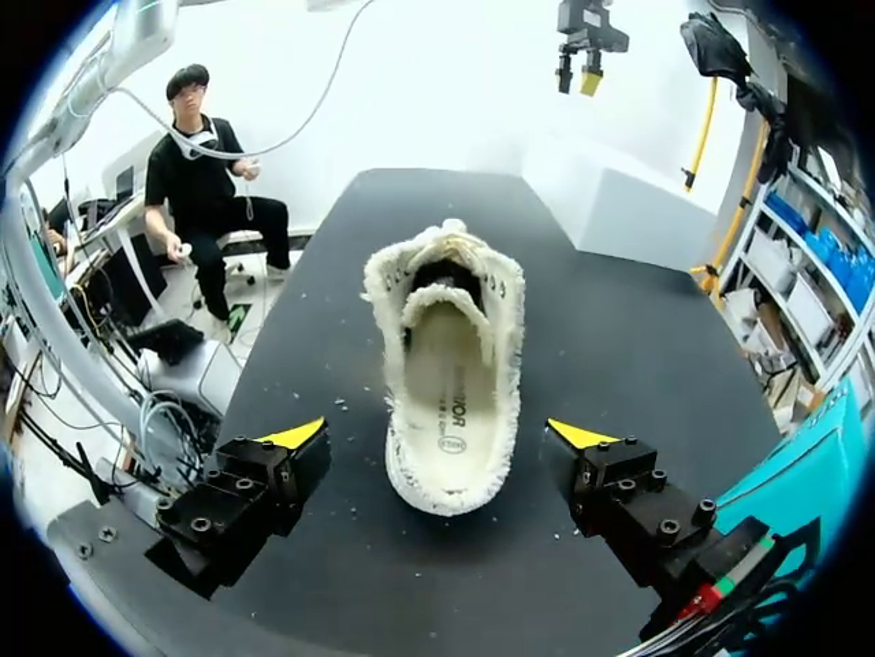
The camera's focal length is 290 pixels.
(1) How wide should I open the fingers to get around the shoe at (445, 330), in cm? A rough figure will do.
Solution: 8 centimetres
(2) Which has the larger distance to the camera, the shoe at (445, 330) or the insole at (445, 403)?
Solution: the shoe
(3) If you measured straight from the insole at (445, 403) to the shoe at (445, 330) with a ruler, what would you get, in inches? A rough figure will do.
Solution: 2 inches
